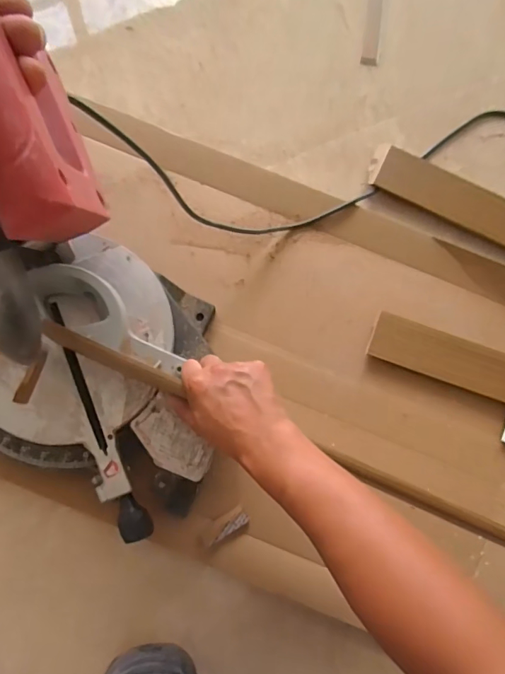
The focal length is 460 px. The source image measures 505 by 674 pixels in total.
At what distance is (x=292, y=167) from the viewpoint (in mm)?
705

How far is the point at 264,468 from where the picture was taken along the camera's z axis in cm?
39.2

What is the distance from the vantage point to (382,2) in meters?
0.766

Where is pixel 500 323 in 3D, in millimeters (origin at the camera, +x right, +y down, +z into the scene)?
(342, -13, 676)

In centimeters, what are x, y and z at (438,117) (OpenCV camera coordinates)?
(26.6, -31.2, 73.6)

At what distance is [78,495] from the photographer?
0.555 m

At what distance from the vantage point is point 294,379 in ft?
2.095

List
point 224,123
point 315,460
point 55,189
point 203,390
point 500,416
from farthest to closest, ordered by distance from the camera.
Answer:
point 224,123 > point 500,416 > point 203,390 > point 315,460 > point 55,189

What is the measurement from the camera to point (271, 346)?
647mm

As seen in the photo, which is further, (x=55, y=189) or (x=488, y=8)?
(x=488, y=8)

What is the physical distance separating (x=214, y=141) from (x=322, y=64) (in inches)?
8.22

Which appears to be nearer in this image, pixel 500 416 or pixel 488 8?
pixel 500 416

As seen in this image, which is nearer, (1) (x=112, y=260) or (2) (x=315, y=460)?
(2) (x=315, y=460)

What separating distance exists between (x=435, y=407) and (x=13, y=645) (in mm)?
627

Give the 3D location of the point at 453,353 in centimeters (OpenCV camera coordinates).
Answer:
(27.0, 2.8, 64.9)

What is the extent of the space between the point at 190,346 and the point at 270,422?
7.51 inches

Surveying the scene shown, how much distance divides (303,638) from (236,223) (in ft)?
1.854

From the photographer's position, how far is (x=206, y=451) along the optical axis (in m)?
0.514

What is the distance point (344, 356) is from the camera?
0.643 meters

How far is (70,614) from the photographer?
519 millimetres

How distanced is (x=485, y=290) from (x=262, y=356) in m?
0.325

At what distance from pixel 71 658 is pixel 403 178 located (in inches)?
30.37

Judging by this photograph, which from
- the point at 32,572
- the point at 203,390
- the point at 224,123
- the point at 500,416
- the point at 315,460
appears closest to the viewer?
the point at 315,460
